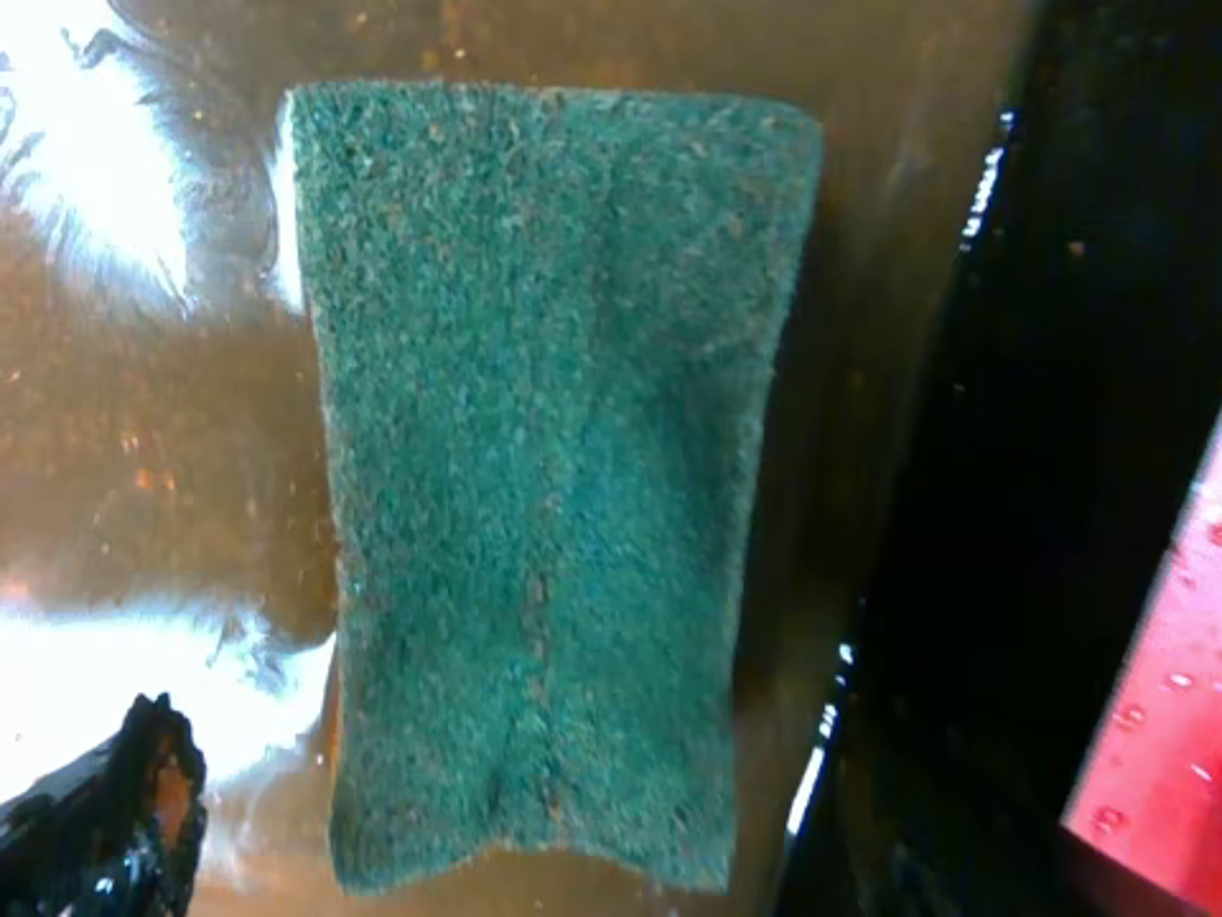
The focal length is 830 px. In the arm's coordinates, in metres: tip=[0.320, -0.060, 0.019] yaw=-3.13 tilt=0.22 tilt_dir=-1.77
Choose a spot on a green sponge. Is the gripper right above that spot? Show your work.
Green sponge: pixel (546, 485)
Going straight down, the gripper lands at: (513, 731)
Offset right in the image: about 0.002 m
Offset up in the image: about 0.031 m
Image right, in the arm's axes = (cos(yaw), sin(yaw)) = (cos(-3.13), sin(-3.13)) = (-1.000, -0.012)
Image up, in the arm's axes = (-sin(yaw), cos(yaw)) = (0.012, -1.000)
Move = offset right * image right + offset up * image up = 0.002 * (-1.000, -0.012) + 0.031 * (0.012, -1.000) = (-0.002, -0.031) m
Target = tip + move = (0.320, -0.060) + (-0.002, -0.031) = (0.318, -0.091) m
Distance to move = sqrt((-0.002)^2 + (-0.031)^2) = 0.031 m
Lined up (within 0.02 m)? 0.031 >= 0.02, so no
